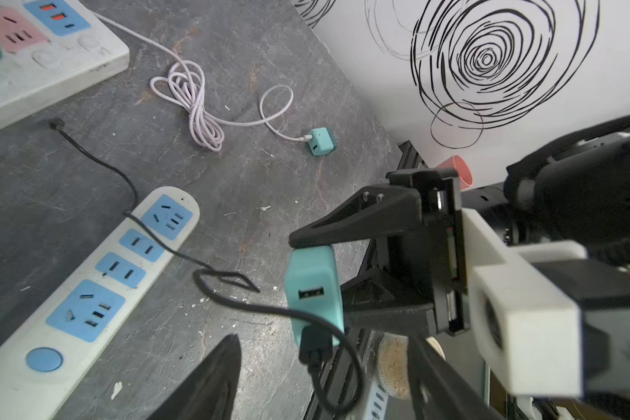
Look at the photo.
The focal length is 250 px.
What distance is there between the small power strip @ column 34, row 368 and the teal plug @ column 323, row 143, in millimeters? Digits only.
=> 391
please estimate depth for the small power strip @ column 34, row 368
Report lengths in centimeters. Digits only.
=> 16.9
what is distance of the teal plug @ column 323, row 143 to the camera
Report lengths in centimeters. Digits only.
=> 43.9
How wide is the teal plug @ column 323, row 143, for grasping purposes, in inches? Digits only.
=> 1.9
